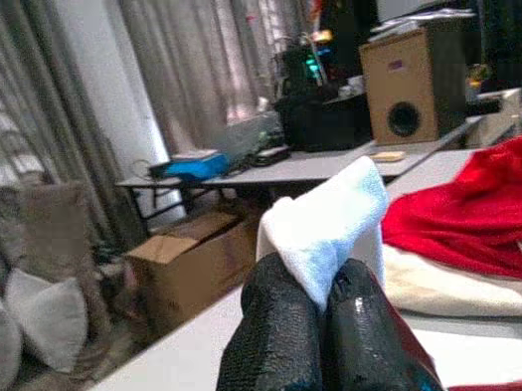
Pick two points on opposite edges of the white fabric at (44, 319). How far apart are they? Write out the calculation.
Real size ≈ 18.7 cm
Endpoints: (38, 358), (51, 284)
Size in the image = √((51 - 38)² + (358 - 284)²) = 75 px
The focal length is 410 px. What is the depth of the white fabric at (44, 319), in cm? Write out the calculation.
Distance = focal length · real size / size in the image = 410 · 18.7 / 75 = 102.2 cm
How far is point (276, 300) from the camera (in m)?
0.068
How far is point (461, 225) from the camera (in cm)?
50.5
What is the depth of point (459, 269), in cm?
48.7
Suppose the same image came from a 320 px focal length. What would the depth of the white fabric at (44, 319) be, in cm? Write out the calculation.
Distance = focal length · real size / size in the image = 320 · 18.7 / 75 = 79.8 cm
